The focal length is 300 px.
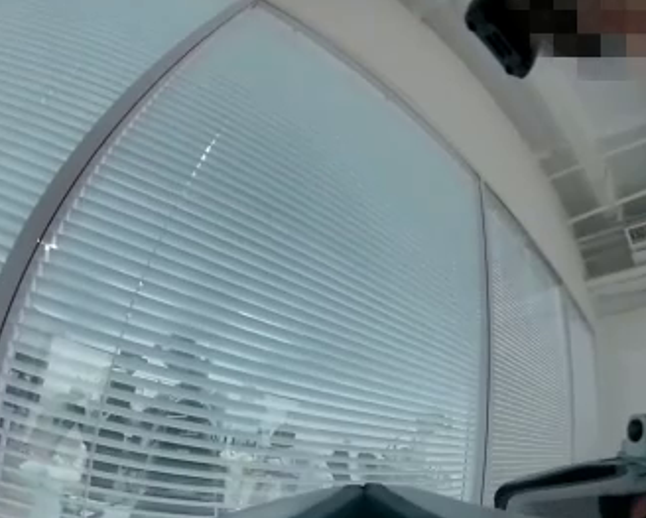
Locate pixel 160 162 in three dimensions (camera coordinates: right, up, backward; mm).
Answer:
(-290, 184, -531)

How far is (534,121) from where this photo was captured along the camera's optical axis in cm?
200.9

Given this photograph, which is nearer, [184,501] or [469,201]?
[184,501]

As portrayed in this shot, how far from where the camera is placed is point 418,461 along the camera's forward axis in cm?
55.5

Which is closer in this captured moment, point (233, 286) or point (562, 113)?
point (233, 286)

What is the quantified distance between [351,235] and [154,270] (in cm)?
42.0

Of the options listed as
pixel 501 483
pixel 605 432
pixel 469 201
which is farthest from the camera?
pixel 605 432

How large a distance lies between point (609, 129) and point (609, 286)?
1.496 meters

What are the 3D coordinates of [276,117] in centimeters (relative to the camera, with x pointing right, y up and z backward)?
(-11.2, 34.0, -72.6)

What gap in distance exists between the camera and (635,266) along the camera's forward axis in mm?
1976

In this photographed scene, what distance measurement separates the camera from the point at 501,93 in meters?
1.965

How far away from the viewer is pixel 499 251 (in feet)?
3.771

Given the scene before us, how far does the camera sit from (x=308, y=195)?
2.242 ft

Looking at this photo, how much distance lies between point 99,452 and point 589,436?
2.725 meters

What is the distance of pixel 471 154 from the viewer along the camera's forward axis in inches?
51.83

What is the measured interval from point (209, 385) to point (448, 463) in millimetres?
628

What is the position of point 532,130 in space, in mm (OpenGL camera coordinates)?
(1594, 1131, -2079)

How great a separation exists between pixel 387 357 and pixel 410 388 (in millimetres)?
104

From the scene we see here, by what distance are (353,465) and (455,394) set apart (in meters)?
0.393

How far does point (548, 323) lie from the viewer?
51.16 inches

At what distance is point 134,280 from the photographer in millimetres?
433

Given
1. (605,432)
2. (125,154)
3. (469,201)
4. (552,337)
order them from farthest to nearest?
(605,432) > (552,337) > (469,201) > (125,154)

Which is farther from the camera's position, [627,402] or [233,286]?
[627,402]
